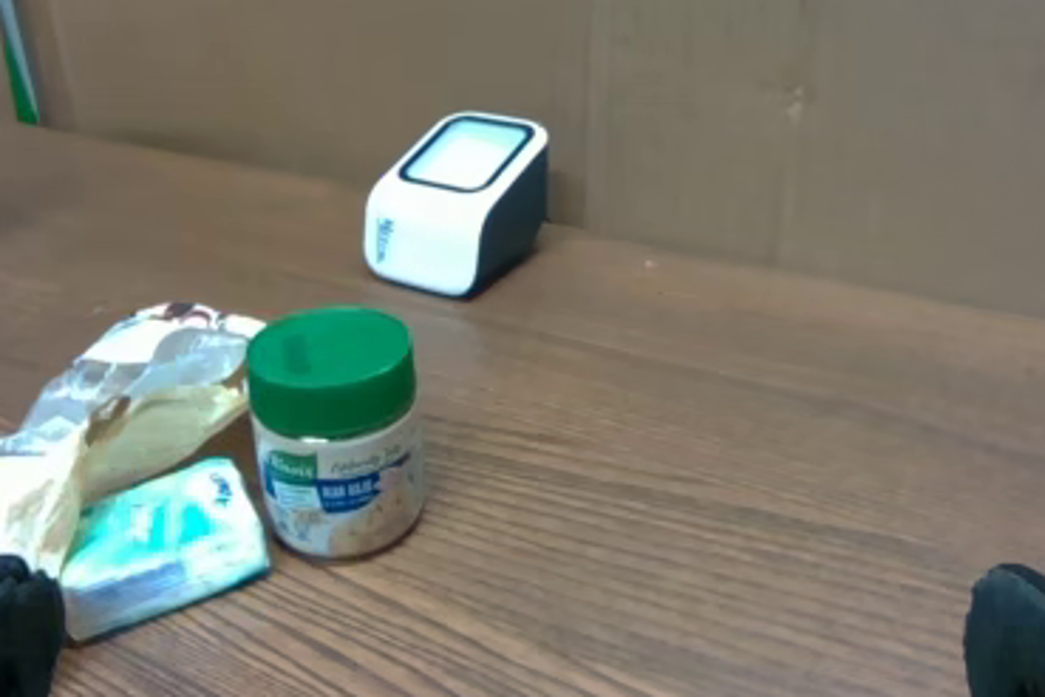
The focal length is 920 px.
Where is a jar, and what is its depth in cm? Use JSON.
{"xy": [332, 383], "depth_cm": 34.1}
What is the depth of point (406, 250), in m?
0.599
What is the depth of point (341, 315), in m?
0.388
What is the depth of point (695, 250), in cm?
67.6
